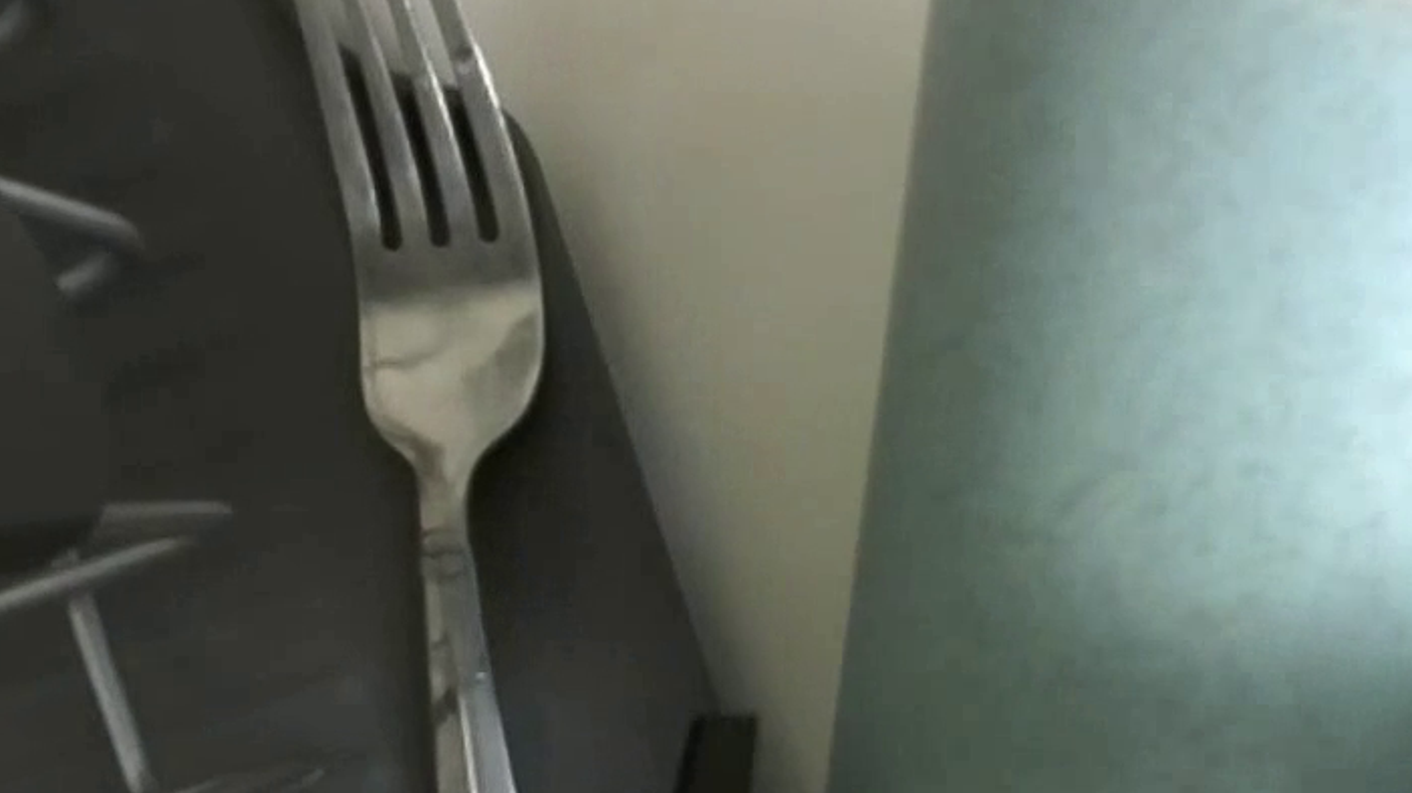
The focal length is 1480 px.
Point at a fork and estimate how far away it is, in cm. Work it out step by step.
Position in the image: (434, 186)
Edges: (368, 411), (537, 381)
Size in pixels = √((537 − 368)² + (411 − 381)²) = 172 px
Physical size ≈ 2.3 cm
Distance = focal length × physical size / size in pixels = 1480 × 2.3 / 172 = 19.8 cm
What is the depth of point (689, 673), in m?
0.20
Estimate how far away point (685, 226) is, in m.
0.20
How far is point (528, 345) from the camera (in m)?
0.20
